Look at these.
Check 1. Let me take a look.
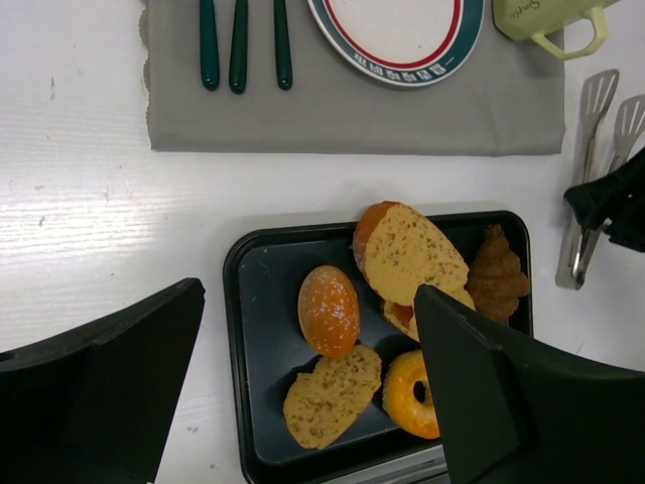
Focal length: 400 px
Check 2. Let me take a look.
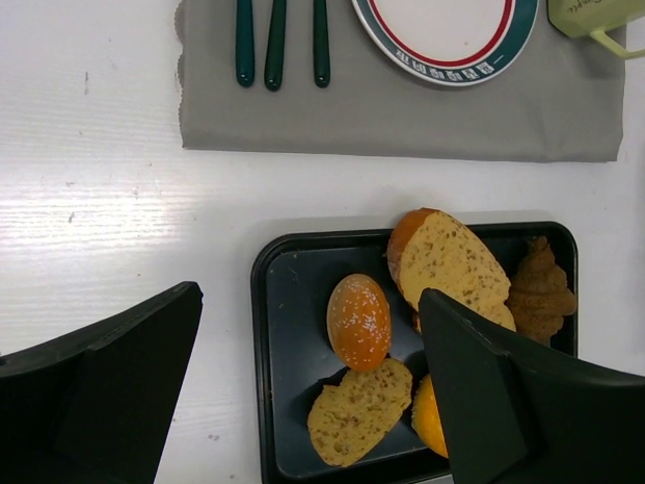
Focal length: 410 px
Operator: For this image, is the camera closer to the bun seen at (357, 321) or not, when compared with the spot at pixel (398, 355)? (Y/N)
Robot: Y
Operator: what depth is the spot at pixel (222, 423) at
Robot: 34.8 cm
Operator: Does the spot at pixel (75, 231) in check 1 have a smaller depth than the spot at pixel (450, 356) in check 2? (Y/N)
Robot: N
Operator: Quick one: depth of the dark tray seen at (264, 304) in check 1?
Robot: 36.5 cm
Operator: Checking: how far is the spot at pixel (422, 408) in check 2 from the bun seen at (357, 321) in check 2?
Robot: 11.6 cm
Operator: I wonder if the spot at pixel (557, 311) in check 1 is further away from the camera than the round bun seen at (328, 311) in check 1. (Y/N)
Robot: Y
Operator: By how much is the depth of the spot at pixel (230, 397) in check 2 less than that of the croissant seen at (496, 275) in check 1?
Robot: 6.3 cm
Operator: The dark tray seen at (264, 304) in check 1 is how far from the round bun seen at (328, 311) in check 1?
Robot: 6.3 cm
